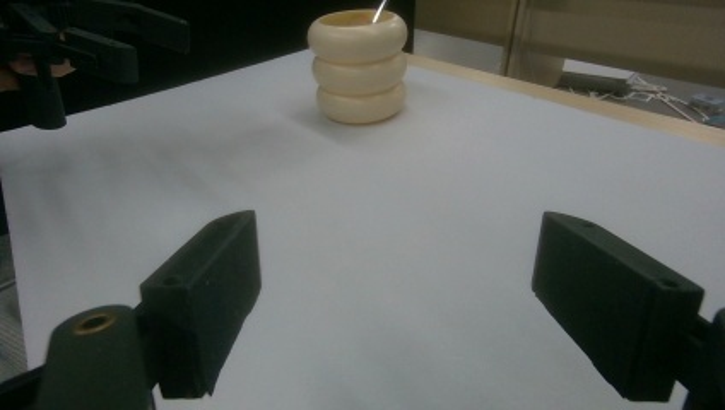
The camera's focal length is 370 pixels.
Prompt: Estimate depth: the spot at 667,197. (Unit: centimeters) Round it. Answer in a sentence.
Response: By my estimate, the spot at 667,197 is 28 cm from the camera.

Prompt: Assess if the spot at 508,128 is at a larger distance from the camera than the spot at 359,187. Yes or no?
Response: yes

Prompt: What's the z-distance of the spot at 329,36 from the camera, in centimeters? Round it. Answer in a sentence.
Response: The camera is separated from the spot at 329,36 by 36 cm.

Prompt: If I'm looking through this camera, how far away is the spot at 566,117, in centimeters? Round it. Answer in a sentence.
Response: Looking through the camera, the spot at 566,117 is about 40 cm away.

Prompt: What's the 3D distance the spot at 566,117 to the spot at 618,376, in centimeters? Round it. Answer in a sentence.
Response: From the spot at 566,117 to the spot at 618,376 it is 39 cm.

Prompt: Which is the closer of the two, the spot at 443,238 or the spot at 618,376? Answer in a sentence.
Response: For the spot at 443,238 versus the spot at 618,376, closer to the camera is the spot at 618,376.

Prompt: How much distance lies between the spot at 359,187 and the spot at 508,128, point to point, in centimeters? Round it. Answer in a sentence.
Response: distance from the spot at 359,187 to the spot at 508,128 is roughly 18 cm

